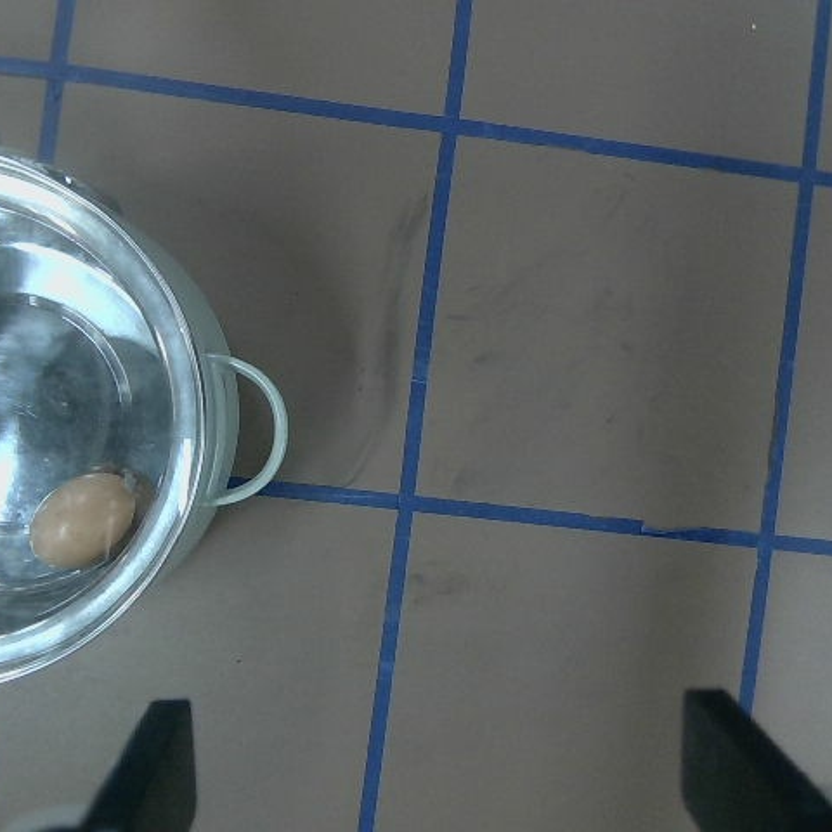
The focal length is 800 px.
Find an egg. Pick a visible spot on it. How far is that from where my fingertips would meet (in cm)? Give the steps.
Where the fingertips would meet: at (432, 711), depth ≈ 16.0 cm
Egg: at (84, 519), depth ≈ 39.6 cm
Ahead = object depth − fingertip depth = 39.6 − 16.0 = 23.6 cm
Right of the fingertips ≈ -15.6 cm
Down from the fingertips ≈ -0.6 cm
Distance = √(ahead² + right² + down²) = √(23.6² + (-15.6)² + (-0.6)²) = 28.3 cm
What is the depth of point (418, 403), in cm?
50.1
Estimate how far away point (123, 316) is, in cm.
41.1
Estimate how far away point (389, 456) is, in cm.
50.1
